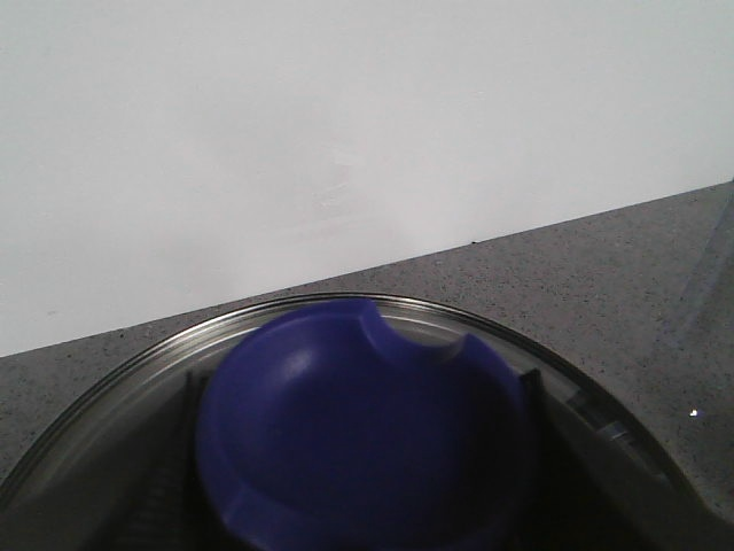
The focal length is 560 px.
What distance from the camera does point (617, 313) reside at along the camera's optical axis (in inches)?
17.36

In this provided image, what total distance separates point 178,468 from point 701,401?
0.388 m

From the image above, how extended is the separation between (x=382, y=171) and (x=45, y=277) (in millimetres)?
227

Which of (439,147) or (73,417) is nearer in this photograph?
(73,417)

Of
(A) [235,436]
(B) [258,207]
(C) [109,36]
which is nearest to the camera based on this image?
(A) [235,436]

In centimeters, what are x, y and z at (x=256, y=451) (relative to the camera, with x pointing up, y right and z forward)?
(-3.3, -1.8, 9.3)

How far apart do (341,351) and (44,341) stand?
33.7 cm

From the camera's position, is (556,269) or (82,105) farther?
(556,269)

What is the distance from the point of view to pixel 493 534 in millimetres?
85

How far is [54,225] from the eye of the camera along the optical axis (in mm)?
329

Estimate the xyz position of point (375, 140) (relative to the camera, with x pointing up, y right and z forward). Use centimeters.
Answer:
(7.7, 0.5, 38.9)

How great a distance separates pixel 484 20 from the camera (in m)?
0.375

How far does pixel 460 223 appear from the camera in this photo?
1.559ft

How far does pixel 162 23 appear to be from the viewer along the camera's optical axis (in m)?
0.295

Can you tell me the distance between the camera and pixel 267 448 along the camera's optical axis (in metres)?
0.094

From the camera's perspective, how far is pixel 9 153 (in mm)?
297

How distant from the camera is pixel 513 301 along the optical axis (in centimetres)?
44.3

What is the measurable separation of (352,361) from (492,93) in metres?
0.346

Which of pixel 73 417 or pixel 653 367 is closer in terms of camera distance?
pixel 73 417

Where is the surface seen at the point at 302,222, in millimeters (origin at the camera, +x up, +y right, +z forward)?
(22, -47, 401)

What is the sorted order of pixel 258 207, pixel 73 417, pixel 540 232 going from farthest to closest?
pixel 540 232 > pixel 258 207 > pixel 73 417

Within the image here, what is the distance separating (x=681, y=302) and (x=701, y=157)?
18.7 cm

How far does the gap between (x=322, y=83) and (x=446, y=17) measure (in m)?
0.091
